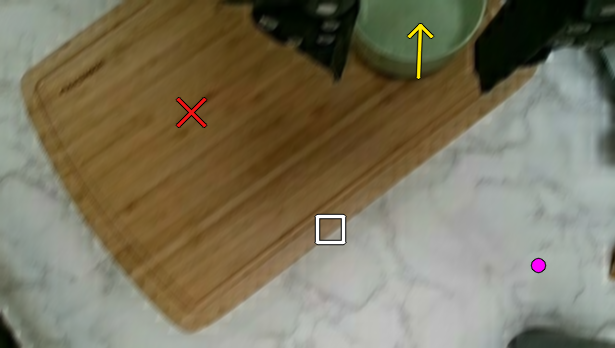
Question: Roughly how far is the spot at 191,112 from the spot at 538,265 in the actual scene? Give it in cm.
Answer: 34.3 centimeters.

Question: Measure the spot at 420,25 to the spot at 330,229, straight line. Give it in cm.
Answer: 20.5 centimeters.

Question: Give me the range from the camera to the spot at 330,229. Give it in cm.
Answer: 42.3 centimeters.

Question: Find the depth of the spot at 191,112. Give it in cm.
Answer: 44.9 centimeters.

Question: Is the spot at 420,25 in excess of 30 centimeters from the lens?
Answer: Yes.

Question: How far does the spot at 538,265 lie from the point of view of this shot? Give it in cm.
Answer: 42.1 centimeters.

